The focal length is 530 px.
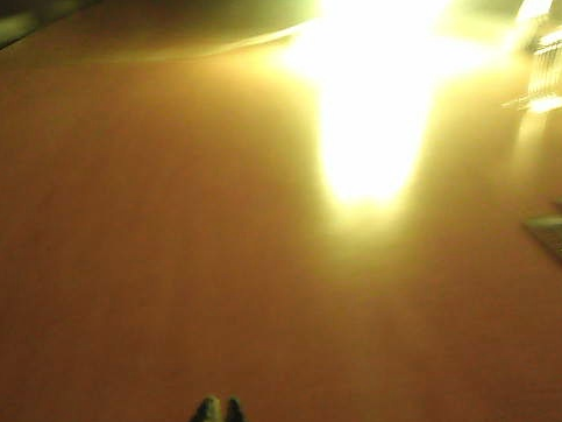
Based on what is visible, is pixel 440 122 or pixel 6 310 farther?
pixel 440 122

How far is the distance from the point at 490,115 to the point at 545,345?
0.59 metres

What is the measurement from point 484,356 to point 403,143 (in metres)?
0.45

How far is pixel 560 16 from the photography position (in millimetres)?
1034

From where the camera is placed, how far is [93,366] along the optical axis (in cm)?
34.1

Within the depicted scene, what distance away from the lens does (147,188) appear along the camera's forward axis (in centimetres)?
62.3

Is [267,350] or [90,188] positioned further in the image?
[90,188]

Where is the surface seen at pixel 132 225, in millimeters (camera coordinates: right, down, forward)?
(-151, 15, 532)

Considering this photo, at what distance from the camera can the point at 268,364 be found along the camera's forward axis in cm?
34.2

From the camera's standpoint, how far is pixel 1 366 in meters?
0.34

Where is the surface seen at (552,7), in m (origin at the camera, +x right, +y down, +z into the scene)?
(0.517, -0.388, 1.024)

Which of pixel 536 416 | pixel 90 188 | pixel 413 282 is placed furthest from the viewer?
pixel 90 188

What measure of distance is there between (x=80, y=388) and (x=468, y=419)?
22.7cm

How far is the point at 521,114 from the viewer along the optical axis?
87.4cm

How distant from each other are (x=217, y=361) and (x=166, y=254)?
0.16 metres

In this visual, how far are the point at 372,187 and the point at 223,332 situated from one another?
0.31m

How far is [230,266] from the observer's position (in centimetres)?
45.5

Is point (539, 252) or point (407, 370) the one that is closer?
point (407, 370)

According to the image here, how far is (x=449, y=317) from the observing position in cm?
38.5

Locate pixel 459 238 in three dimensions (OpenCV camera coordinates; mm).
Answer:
(165, 25, 497)

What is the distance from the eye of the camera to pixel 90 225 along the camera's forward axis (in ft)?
1.75

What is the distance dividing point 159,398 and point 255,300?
114 millimetres

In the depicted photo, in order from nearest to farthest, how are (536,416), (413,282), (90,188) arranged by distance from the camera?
(536,416), (413,282), (90,188)
